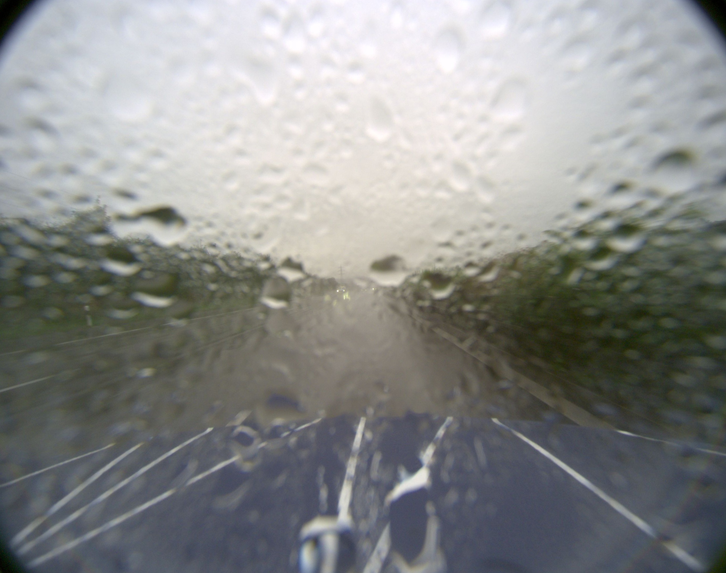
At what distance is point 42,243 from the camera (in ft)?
53.0

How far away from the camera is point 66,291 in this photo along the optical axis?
16.0 m

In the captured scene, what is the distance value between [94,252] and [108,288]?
2.73 meters

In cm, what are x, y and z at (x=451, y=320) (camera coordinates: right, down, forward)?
(360, 140, 1039)

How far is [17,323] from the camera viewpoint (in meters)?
12.4

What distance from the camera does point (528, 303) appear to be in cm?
499

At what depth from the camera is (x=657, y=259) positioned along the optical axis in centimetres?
288

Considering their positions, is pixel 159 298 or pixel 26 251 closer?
pixel 26 251

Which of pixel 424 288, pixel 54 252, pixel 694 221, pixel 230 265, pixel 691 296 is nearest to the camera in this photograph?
pixel 694 221

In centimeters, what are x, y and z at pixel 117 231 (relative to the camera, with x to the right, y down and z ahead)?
(-2133, -475, 2232)

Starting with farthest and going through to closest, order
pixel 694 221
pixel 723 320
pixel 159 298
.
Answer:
pixel 159 298
pixel 723 320
pixel 694 221

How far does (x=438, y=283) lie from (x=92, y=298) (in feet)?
75.2

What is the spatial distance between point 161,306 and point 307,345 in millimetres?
20402

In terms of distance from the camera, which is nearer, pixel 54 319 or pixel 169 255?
pixel 54 319

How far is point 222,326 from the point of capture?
1208 centimetres

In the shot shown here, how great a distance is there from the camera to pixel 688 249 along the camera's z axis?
3109mm

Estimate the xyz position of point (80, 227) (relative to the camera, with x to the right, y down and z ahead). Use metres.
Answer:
(-21.53, -4.45, 19.67)

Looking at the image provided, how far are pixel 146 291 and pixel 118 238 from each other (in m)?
4.51

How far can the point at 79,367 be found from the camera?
586cm

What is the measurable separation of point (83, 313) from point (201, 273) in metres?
18.0

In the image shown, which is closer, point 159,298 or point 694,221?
point 694,221

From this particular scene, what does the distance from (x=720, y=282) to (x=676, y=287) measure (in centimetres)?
34

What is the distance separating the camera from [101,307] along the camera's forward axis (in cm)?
1675
